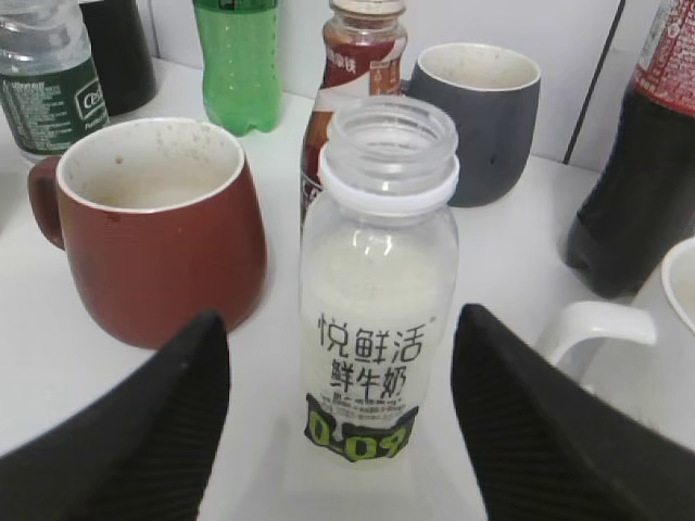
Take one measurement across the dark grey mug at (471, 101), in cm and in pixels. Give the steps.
True size ≈ 11.2 cm
Edges: (466, 208), (475, 43)
Size in pixels = √((475 - 466)² + (208 - 43)²) = 165 px
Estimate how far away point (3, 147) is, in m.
0.377
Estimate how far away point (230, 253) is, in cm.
23.3
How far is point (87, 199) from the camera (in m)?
0.243
